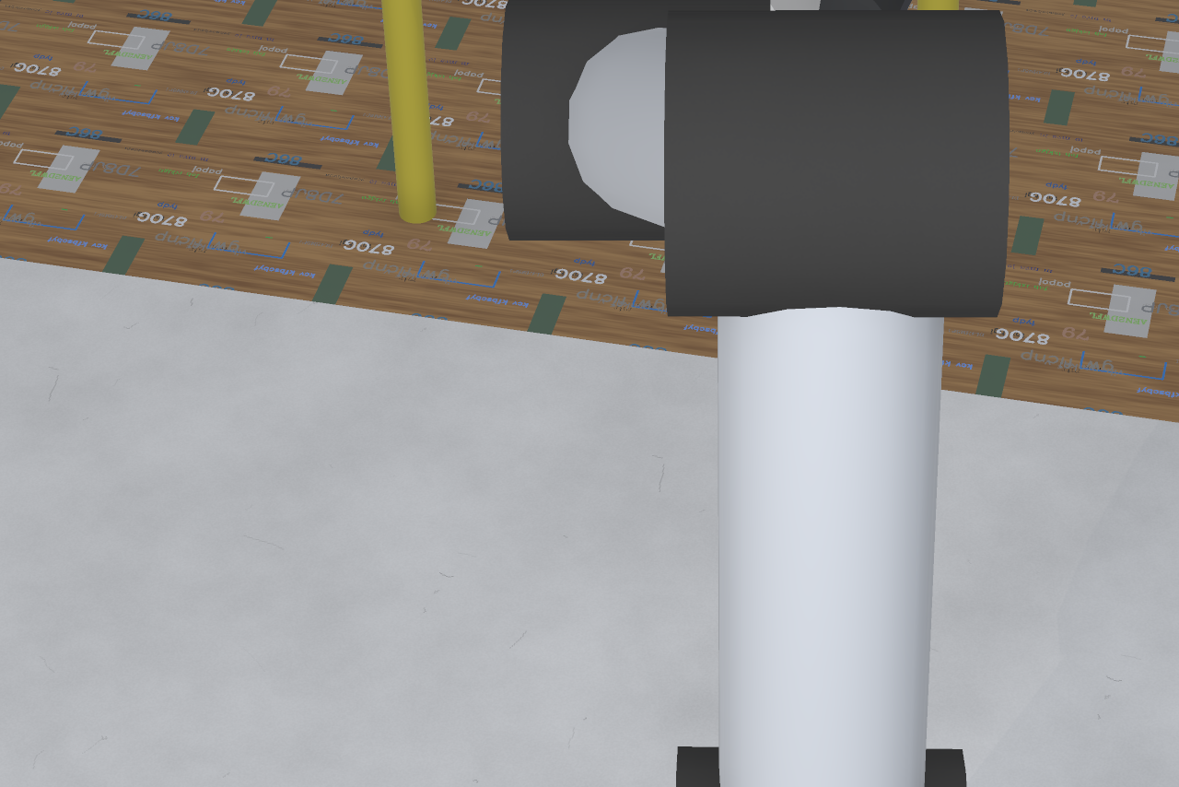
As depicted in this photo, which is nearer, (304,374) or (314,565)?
(314,565)

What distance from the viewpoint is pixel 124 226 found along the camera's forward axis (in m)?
2.53

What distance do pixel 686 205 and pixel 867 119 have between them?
4.5 cm

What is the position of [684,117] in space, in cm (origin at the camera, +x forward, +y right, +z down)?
(76.9, 2.1, -6.2)

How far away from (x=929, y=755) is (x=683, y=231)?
0.21 metres

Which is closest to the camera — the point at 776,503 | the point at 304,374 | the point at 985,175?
the point at 985,175

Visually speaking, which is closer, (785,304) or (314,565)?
(785,304)

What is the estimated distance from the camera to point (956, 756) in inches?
36.36

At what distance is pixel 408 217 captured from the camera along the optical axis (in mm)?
2524

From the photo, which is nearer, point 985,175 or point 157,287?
point 985,175

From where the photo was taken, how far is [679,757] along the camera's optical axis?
36.39 inches

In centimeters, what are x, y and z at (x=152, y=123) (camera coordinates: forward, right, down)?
(262.9, -33.7, -20.7)

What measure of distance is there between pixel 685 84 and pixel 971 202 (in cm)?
7.0

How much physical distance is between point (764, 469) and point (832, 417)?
0.03 meters

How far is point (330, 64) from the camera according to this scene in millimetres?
2682

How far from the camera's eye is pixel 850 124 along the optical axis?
76.7 centimetres

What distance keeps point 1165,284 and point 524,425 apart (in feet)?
4.22

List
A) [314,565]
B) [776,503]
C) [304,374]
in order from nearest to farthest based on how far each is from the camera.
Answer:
[776,503] < [314,565] < [304,374]

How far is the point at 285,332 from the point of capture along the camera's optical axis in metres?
1.28

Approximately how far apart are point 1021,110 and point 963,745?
1.54 meters

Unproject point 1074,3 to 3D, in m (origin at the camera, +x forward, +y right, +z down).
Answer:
(2.716, 0.386, -0.310)

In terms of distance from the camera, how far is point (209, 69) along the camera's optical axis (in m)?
2.68

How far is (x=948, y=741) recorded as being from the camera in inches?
44.02
